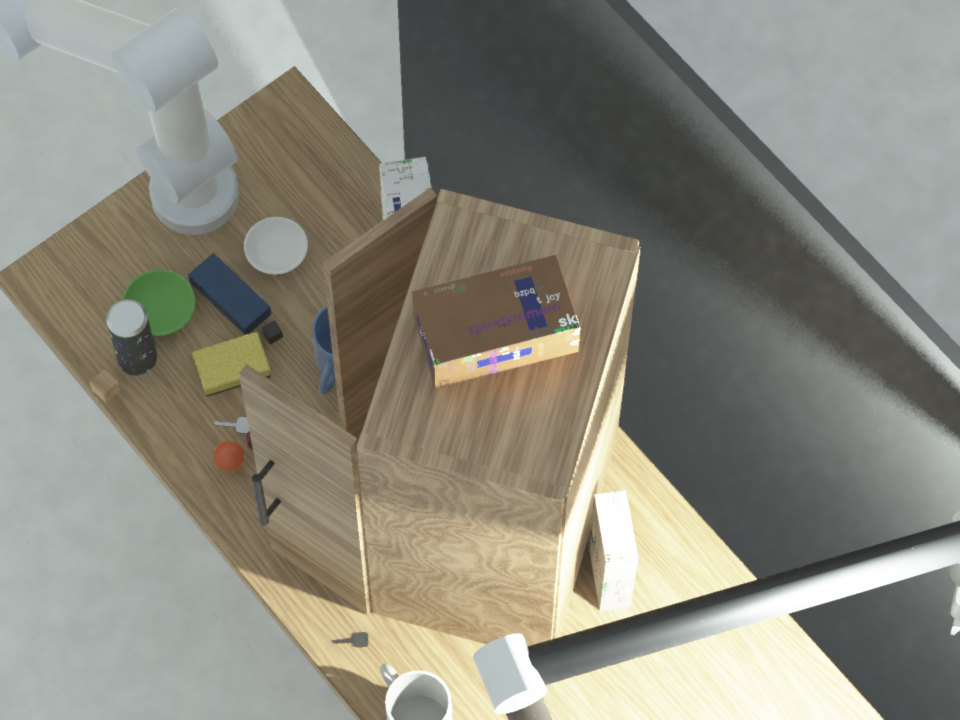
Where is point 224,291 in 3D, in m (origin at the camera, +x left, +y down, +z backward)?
(0.341, -0.091, -3.861)

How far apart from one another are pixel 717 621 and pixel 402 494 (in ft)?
1.340

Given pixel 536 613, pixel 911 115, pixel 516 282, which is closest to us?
pixel 516 282

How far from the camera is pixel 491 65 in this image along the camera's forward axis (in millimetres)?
3959

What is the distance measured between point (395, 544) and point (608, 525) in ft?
0.932

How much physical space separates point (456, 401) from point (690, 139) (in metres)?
0.536

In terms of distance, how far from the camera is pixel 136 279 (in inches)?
152.52

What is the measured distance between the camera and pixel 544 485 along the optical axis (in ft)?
10.369

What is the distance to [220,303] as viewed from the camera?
3.854 metres

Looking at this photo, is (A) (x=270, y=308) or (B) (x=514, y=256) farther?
(A) (x=270, y=308)

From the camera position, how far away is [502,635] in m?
3.641

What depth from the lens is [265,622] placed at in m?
4.568

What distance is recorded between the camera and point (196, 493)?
3.774m

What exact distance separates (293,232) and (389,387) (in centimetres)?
75.2

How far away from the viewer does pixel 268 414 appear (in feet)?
10.726

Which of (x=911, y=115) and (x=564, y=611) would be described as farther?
(x=911, y=115)

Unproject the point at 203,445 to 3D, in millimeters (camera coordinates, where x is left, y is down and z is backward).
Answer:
(363, 112, -3801)
